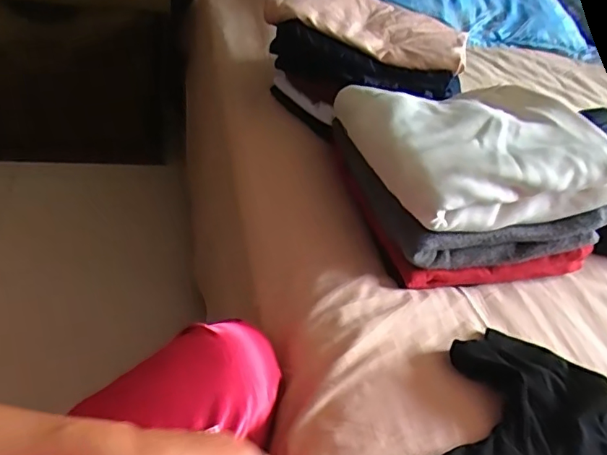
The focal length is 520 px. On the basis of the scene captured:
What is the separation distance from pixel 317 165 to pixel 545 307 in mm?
482

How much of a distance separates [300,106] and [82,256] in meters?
1.32

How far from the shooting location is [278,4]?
74.1 cm

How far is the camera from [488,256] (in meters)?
0.60

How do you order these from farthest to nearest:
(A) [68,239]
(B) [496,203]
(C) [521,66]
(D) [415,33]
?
1. (A) [68,239]
2. (C) [521,66]
3. (D) [415,33]
4. (B) [496,203]

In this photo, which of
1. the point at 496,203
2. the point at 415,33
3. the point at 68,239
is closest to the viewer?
the point at 496,203

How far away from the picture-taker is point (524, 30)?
121.2cm

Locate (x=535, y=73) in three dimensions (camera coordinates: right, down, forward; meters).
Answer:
(0.498, -0.333, 1.152)

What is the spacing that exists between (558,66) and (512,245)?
78.6 cm

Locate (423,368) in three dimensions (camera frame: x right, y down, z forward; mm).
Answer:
(118, 140, 514)

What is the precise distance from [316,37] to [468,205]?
376 millimetres

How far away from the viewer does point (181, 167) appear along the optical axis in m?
1.61

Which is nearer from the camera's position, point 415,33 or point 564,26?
point 415,33

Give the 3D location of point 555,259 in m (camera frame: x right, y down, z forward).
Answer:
(0.299, 0.039, 0.633)

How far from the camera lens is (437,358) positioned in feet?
1.72

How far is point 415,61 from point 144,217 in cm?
122.2

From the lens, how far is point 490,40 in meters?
1.20

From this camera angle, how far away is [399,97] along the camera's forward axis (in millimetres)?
656

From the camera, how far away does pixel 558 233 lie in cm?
59.5

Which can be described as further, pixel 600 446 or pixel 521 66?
pixel 521 66

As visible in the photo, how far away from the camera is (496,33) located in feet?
3.95

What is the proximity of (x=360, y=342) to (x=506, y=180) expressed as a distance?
0.22 meters
